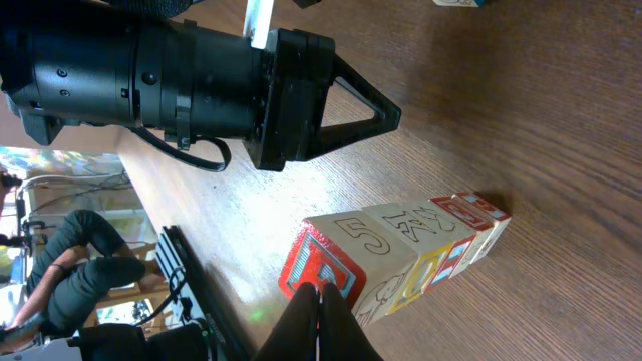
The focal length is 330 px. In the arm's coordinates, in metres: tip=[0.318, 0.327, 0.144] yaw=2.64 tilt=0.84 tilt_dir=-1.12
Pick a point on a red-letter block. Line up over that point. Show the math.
Red-letter block: at (346, 254)
Spot straight below the gripper: (479, 237)
Offset right in the image ≈ 0.004 m
Offset up in the image ≈ 0.012 m, ignoring height (the point only appears below the landing spot because of the viewpoint)
Image right, in the arm's axes = (cos(yaw), sin(yaw)) = (cos(2.64), sin(2.64)) = (-0.877, 0.481)
Image up, in the arm's axes = (-sin(yaw), cos(yaw)) = (-0.481, -0.877)
Move = offset right × image right + offset up × image up = 0.004 × (-0.877, 0.481) + 0.012 × (-0.481, -0.877) = (-0.009, -0.009) m
Goal = tip + move = (0.318, 0.327) + (-0.009, -0.009) = (0.309, 0.318) m
Length of the move = √((-0.009)² + (-0.009)²) = 0.013 m
Lined up before moving (within 0.02 m)? 0.013 < 0.02, so yes
